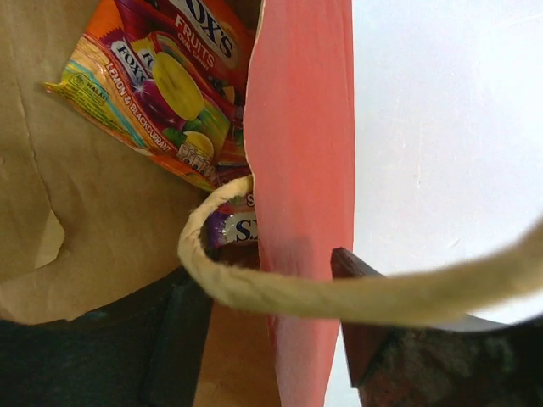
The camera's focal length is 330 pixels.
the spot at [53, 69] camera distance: 18.2 cm
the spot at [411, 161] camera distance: 38.3 cm
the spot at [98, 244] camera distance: 20.2 cm
